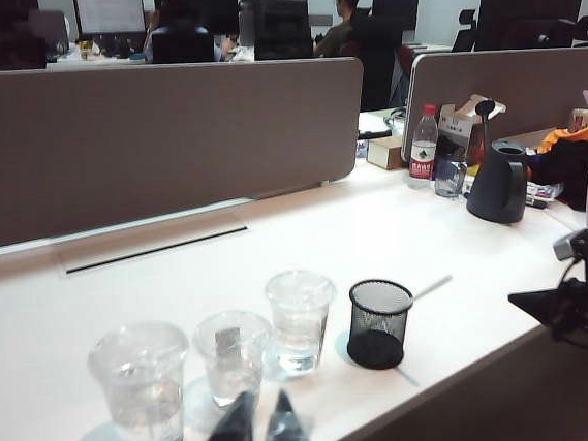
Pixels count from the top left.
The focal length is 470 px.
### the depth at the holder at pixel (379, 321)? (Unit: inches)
~25.2 in.

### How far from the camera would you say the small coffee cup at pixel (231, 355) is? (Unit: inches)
~21.1 in.

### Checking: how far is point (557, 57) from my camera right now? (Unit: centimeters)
~164.8 cm.

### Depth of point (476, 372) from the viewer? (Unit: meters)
~0.699 m.

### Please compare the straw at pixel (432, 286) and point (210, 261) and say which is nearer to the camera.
The straw at pixel (432, 286).

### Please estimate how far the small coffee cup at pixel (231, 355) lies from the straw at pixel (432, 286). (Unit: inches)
~15.6 in.

